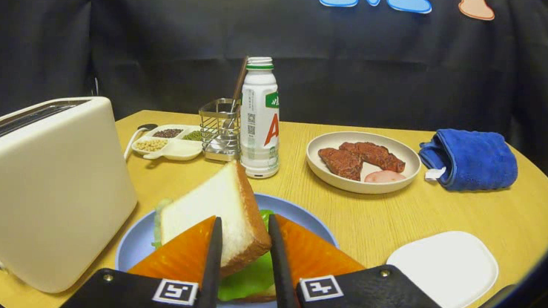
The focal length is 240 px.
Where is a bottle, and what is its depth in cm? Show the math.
Location: (259, 117)
Edge pixels: (239, 118), (278, 118)
Apparent size = 278 - 239 = 39 px
Actual size ≈ 5.6 cm
Depth = focal length * actual size / apparent size = 240 * 5.6 / 39 = 34.5 cm
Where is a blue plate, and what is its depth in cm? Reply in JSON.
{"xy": [137, 250], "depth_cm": 20.2}
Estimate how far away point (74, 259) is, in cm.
15.4
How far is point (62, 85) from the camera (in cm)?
72.6
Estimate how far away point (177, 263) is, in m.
0.09
